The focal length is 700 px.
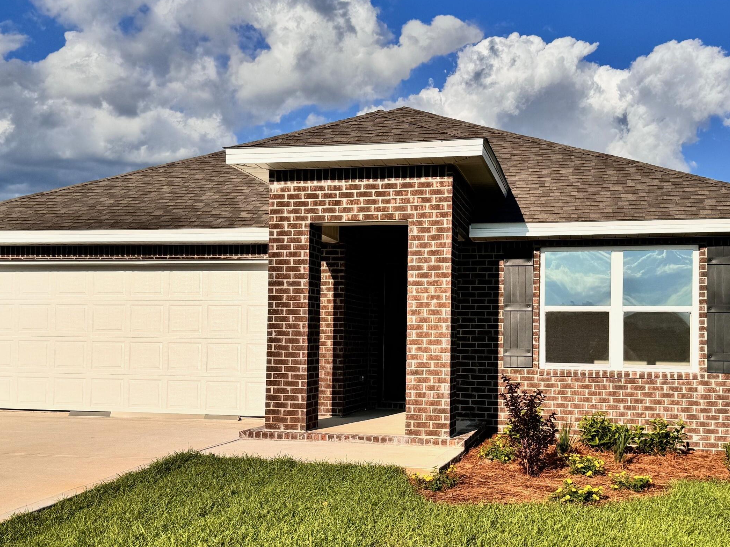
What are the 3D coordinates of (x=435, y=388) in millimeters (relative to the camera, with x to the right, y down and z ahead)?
(868, 1428, 8562)

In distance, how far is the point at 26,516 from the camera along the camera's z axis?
17.0 feet

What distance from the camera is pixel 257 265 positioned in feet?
36.5

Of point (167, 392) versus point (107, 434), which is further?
point (167, 392)

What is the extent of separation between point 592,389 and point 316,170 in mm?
4900

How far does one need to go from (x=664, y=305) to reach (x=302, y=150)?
545cm

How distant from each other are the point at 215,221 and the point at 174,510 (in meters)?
6.45

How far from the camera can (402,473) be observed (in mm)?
6829

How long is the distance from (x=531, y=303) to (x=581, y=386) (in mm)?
1361

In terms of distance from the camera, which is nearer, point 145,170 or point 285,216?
point 285,216

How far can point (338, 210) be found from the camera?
9031mm

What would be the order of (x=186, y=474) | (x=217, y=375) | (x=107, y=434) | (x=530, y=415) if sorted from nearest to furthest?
1. (x=186, y=474)
2. (x=530, y=415)
3. (x=107, y=434)
4. (x=217, y=375)

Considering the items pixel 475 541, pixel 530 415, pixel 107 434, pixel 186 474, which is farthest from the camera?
pixel 107 434

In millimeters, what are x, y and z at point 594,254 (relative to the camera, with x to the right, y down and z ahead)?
(3297, -263, 10072)

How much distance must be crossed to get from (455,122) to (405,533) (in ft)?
30.9

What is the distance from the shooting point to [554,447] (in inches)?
351

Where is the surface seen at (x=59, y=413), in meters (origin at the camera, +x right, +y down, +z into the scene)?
(-5.16, 2.36, 11.57)

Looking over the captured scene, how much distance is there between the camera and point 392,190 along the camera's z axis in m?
8.89

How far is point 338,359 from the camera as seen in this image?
10997 millimetres

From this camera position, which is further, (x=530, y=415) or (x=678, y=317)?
(x=678, y=317)

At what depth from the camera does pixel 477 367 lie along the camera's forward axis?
10.2 meters

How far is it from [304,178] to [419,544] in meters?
5.57

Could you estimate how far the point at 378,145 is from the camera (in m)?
8.46
